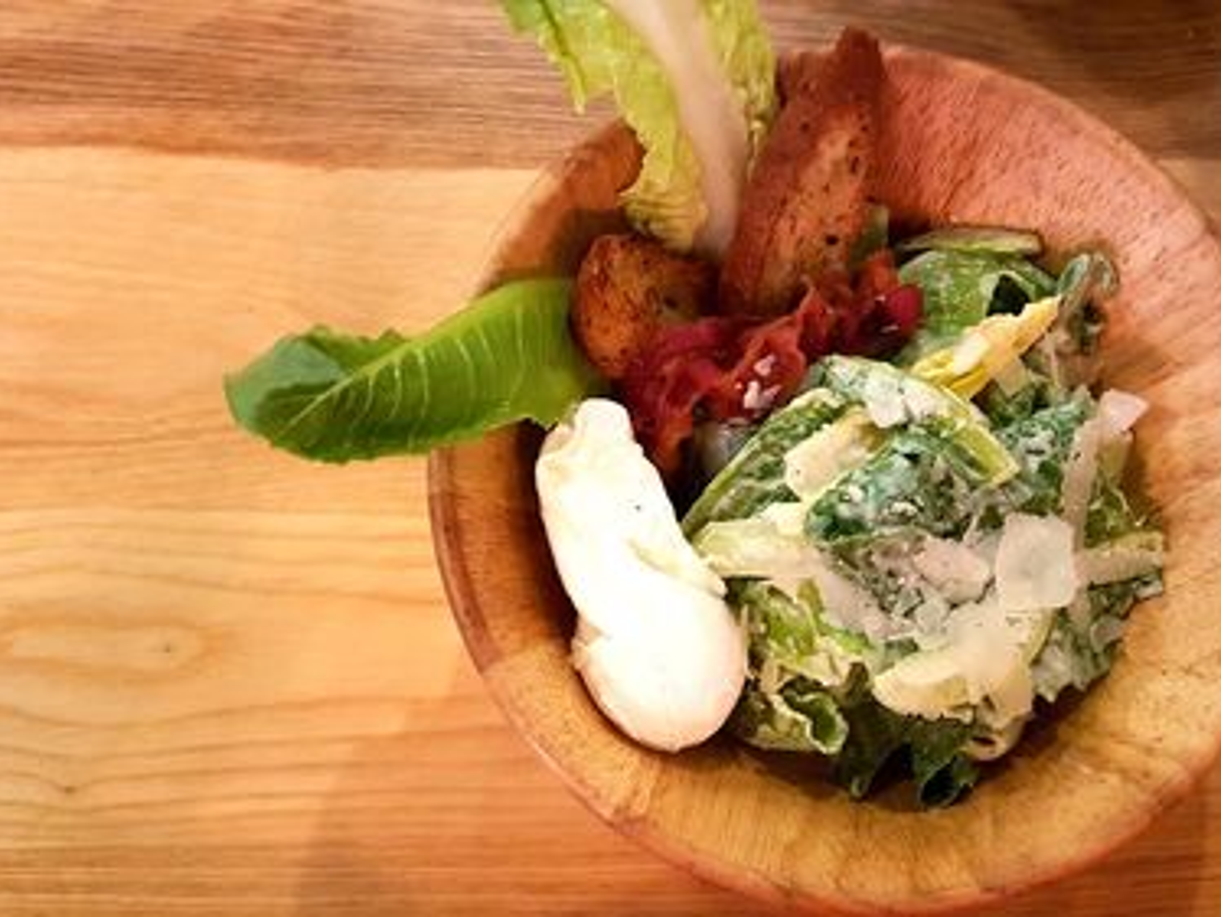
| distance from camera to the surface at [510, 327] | 675 mm |
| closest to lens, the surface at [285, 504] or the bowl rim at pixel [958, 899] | the bowl rim at pixel [958, 899] |
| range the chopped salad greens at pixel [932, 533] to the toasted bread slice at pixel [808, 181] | 100 mm |
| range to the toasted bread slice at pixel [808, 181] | 703 mm |
